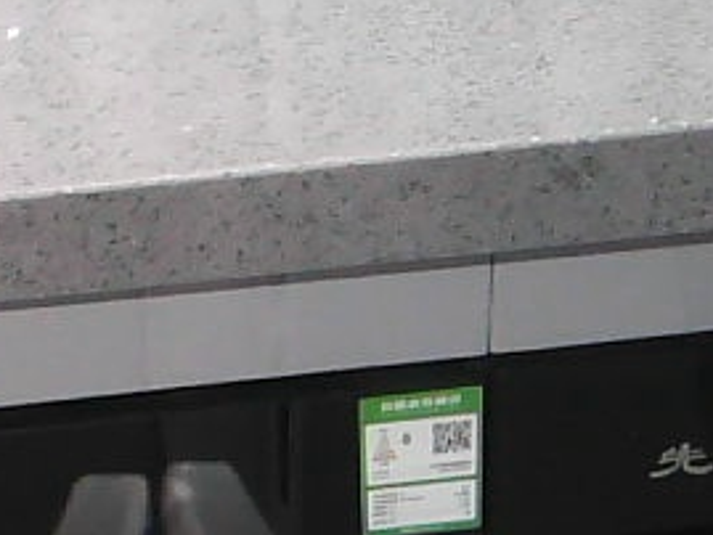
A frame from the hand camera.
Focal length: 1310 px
Relative to the camera, pixel (666, 43) sits at a depth of 49.5 cm.
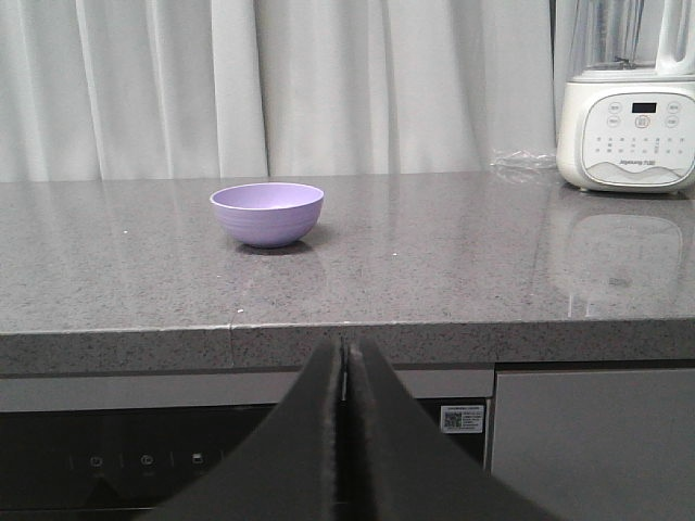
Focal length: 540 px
Relative to the camera, pixel (119, 60) sits at a depth of 99.8 cm.
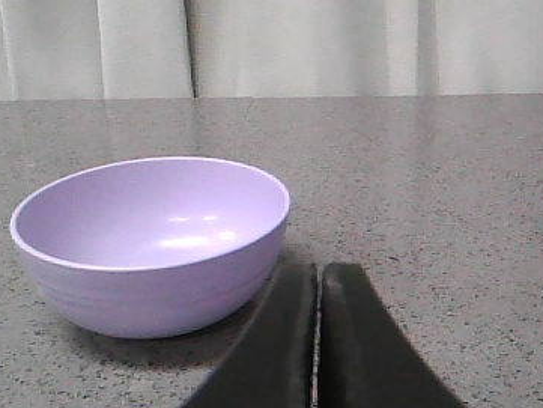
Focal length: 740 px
Relative to the camera, pixel (462, 219) sits at a depth of 48.2 cm.
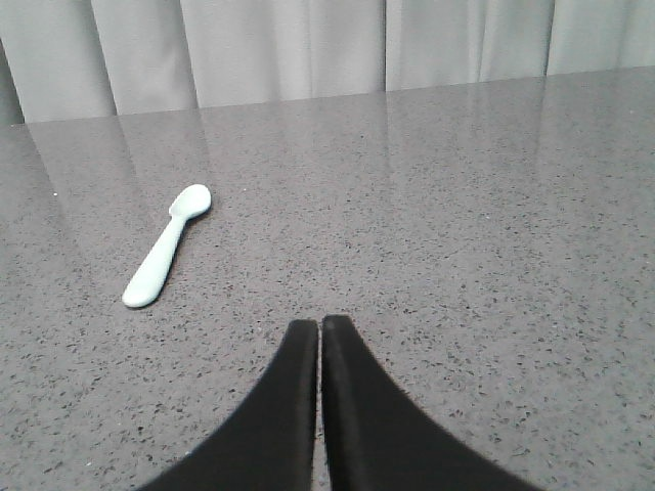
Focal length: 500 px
Relative to the camera, pixel (227, 60) sits at a depth of 71.9 cm.
